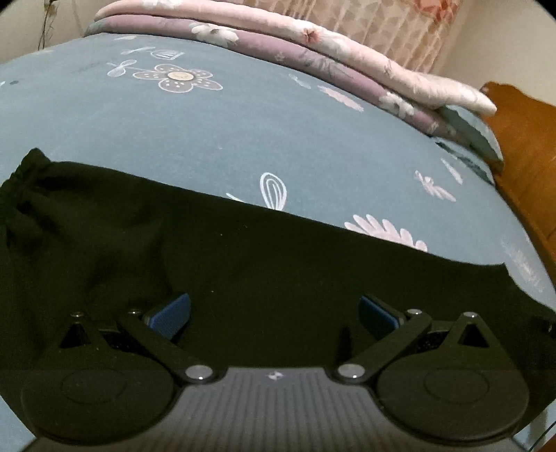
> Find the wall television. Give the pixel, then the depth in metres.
I'd need a view that shows the wall television, and this one doesn't.
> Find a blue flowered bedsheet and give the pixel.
(243, 132)
